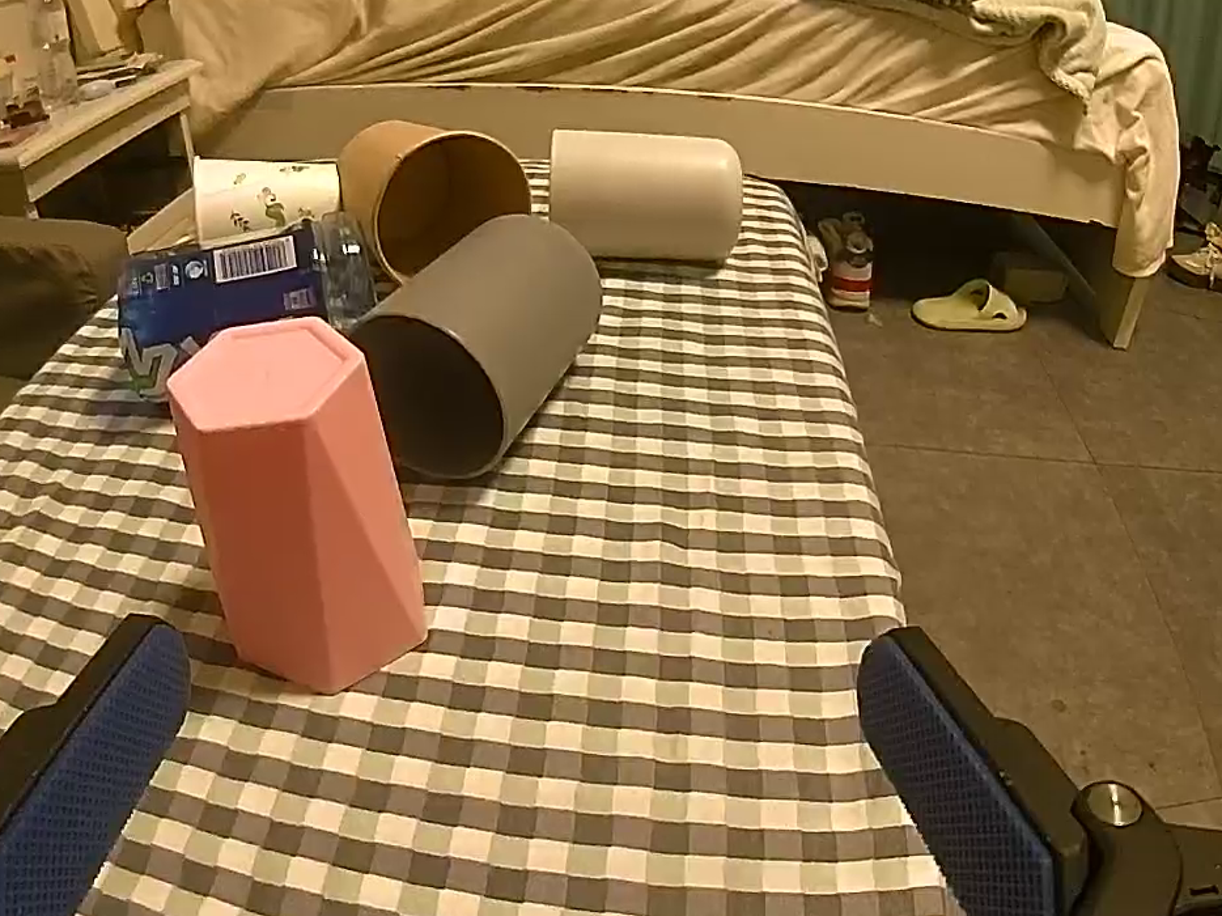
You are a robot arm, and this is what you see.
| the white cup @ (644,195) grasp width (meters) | 0.07 |
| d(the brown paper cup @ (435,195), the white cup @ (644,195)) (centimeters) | 12 |
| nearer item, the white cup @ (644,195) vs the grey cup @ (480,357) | grey cup |
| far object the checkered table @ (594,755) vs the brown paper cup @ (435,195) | brown paper cup |
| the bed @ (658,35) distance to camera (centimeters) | 118 |
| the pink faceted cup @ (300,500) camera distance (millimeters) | 192 |
